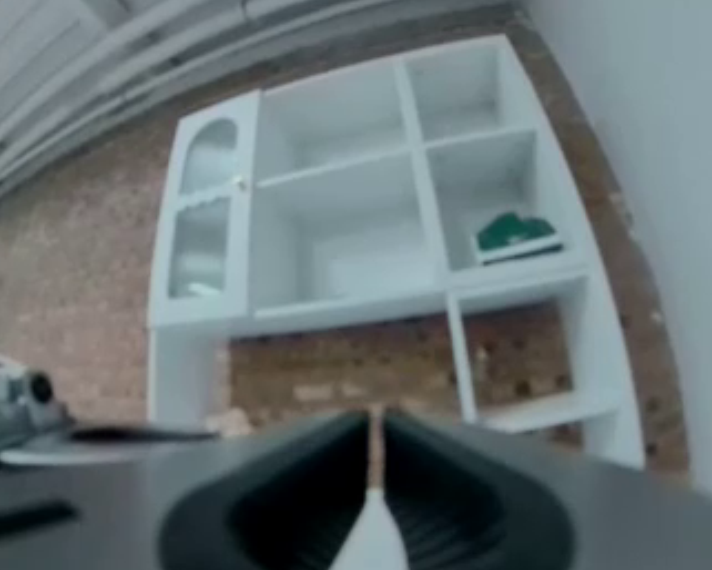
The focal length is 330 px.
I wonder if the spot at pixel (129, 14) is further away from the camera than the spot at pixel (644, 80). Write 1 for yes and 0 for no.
1
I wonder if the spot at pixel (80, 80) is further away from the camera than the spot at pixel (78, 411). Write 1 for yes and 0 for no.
1
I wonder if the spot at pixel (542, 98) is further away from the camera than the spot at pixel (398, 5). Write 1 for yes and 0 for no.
0
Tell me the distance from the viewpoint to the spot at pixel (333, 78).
80.4 cm
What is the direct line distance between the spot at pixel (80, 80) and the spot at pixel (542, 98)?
230.7 cm
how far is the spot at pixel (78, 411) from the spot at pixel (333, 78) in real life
160.7 cm
